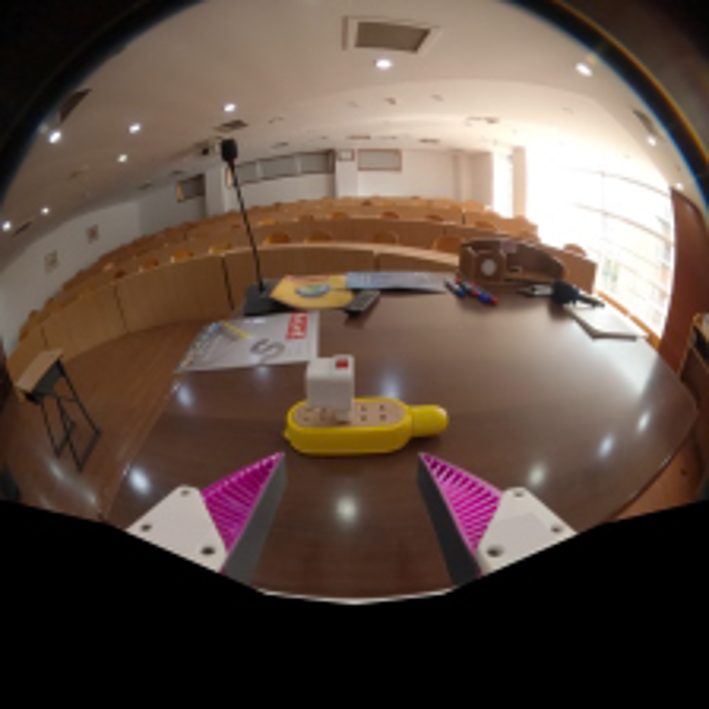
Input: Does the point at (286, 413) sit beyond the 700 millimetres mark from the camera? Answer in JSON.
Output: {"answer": false}
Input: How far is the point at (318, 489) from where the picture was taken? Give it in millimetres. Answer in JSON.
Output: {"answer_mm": 256}
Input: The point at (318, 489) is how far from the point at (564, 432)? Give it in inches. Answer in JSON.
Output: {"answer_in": 12.8}
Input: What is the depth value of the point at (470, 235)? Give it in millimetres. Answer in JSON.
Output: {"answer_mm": 2700}
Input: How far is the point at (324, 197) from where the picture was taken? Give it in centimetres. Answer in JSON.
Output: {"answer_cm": 646.2}
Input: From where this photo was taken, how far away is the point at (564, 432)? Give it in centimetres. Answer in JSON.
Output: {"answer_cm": 28.2}
